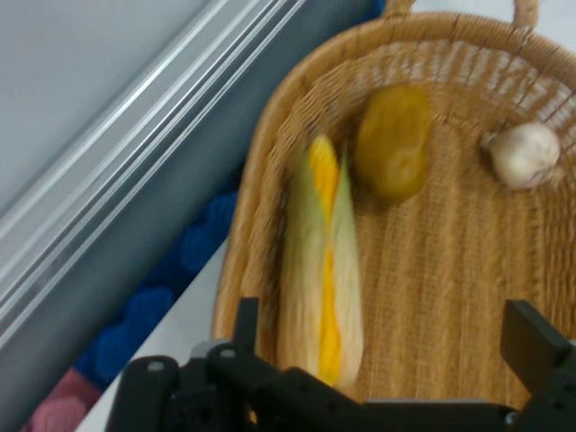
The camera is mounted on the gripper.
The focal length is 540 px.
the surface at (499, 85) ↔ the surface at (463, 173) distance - 7.8 centimeters.
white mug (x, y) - No white mug in this image.
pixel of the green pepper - No green pepper in this image.
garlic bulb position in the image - (526, 153)
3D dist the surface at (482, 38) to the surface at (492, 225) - 14.6 centimeters.
